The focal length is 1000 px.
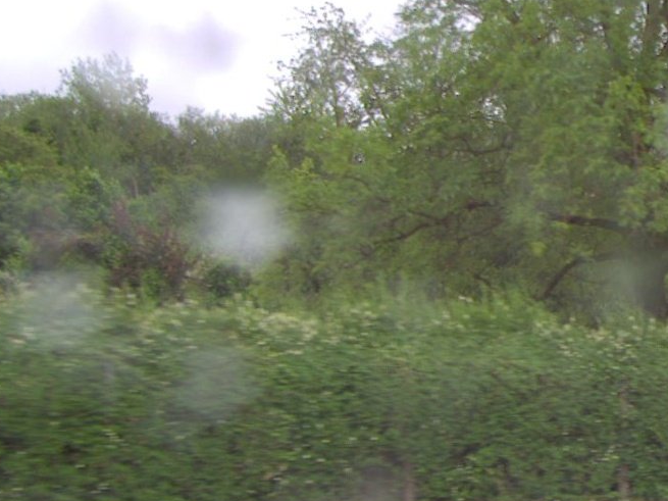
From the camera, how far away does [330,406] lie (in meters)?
11.3

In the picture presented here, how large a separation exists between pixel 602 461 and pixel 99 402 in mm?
5990

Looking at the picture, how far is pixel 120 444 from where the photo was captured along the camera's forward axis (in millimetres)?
10622

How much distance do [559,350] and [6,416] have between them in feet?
20.9

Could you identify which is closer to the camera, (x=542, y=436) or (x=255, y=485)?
(x=255, y=485)

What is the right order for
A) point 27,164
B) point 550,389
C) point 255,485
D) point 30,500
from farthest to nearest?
1. point 27,164
2. point 550,389
3. point 255,485
4. point 30,500

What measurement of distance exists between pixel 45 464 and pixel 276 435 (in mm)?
2349

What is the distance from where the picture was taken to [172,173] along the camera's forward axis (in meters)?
70.1

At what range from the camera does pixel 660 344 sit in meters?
12.9

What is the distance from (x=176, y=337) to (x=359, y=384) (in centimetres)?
204

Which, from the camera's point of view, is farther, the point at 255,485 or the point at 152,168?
the point at 152,168

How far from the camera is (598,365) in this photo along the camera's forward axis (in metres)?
12.4

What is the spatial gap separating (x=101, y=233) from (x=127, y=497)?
3175cm

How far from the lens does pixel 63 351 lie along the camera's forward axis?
10606 mm

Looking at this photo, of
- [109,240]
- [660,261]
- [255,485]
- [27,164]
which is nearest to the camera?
[255,485]

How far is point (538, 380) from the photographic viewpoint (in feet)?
39.9

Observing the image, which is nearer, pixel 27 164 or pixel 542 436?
pixel 542 436

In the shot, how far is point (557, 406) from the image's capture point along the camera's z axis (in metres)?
12.0

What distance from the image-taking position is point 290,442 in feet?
36.9

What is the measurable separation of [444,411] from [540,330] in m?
1.82

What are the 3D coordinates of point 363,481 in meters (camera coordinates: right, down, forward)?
(0.34, 2.60, 11.65)

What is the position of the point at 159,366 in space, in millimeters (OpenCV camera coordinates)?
(-1827, 1206, 11028)

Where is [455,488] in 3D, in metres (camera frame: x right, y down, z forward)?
(1.43, 2.69, 11.64)
